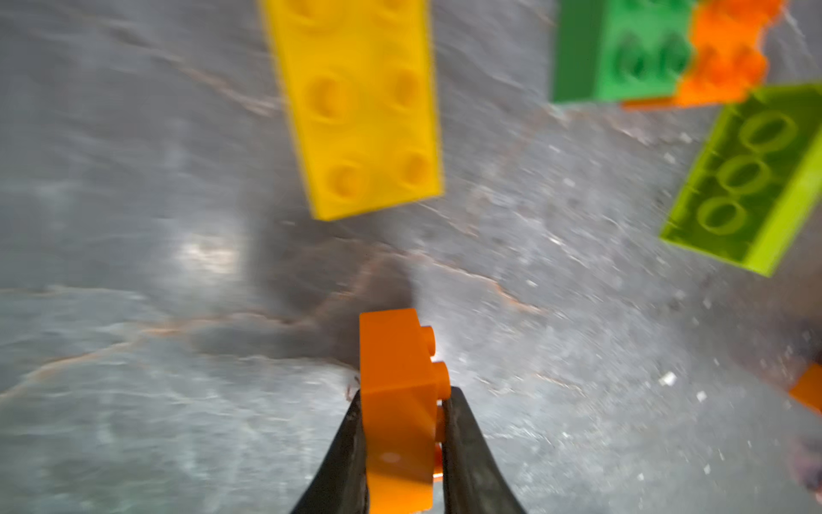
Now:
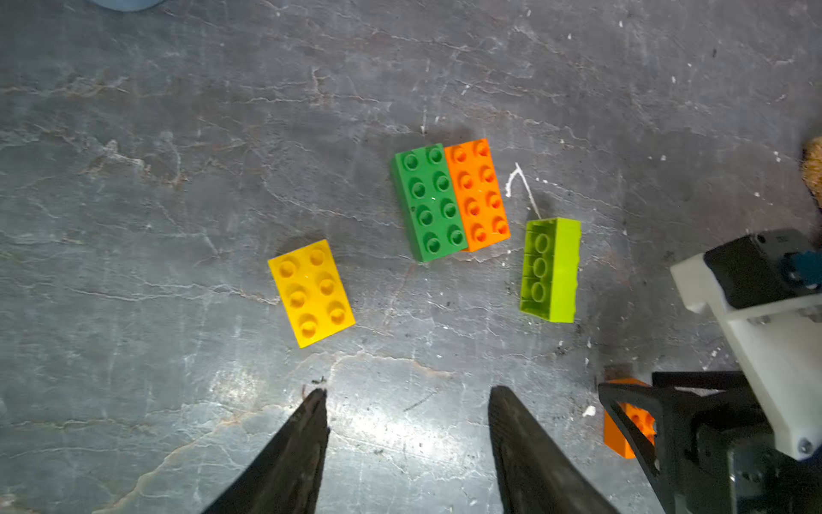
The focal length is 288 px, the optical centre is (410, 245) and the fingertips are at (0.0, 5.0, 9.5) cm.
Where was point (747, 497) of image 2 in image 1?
out of view
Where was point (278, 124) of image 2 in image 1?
out of view
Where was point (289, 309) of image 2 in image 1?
[305, 127]
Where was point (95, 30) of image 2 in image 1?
out of view
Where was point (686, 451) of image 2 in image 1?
out of view
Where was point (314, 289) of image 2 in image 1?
[372, 87]
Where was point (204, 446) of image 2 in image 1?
[112, 363]
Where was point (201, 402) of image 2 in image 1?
[98, 288]
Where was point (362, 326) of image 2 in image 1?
[430, 207]
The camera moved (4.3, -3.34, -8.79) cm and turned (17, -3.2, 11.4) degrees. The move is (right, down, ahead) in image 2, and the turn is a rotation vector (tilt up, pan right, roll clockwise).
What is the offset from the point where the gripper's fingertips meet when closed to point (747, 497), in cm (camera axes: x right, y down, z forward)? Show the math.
Match in image 1: out of view, so can't triangulate
Depth ≈ 13.2 cm
Right of the camera ≈ 15.5 cm
Down from the camera ≈ 10.9 cm
Offset = (right, down, depth) - fingertips = (15.5, 10.9, 13.2) - (0.0, 5.0, 9.5) = (15.5, 5.9, 3.7) cm
Between the fingers? no
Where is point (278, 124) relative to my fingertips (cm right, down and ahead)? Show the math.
Match in image 1: out of view, so can't triangulate
Depth ≈ 17.1 cm
Right of the camera ≈ -7.8 cm
Down from the camera ≈ -6.7 cm
Offset = (right, down, depth) - fingertips = (-7.8, -6.7, 17.1) - (0.0, 5.0, 9.5) = (-7.8, -11.7, 7.6) cm
Between the fingers? no
